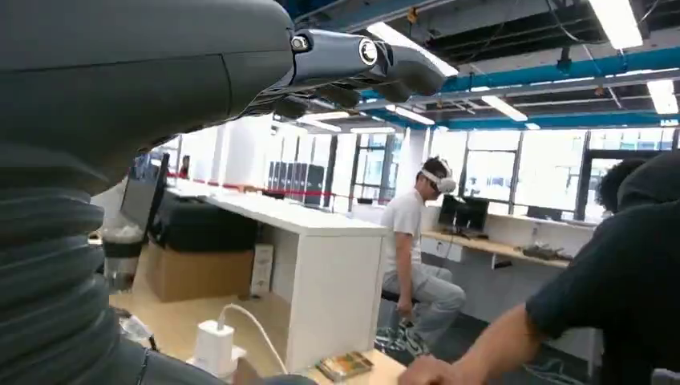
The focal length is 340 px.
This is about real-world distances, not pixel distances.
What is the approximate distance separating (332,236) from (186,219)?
423mm

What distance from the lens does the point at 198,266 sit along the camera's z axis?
0.854m

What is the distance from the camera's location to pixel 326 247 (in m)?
0.606

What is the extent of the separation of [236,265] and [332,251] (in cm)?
41.4

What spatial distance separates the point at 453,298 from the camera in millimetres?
1989

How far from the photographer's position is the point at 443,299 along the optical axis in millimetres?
2010

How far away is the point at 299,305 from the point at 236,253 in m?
0.393

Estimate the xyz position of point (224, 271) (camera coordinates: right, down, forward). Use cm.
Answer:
(-31.7, 20.3, 89.9)

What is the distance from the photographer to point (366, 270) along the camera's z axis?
26.32 inches

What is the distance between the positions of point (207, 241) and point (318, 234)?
16.11 inches

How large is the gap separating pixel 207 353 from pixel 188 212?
421 mm

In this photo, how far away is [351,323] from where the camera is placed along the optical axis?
660 mm

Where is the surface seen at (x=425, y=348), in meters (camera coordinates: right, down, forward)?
(0.491, 0.951, 2.106)

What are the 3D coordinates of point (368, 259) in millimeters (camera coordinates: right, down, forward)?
(44, 127, 670)

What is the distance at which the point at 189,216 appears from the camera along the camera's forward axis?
83.5 centimetres

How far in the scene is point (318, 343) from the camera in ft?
2.036

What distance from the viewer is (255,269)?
95.4 cm
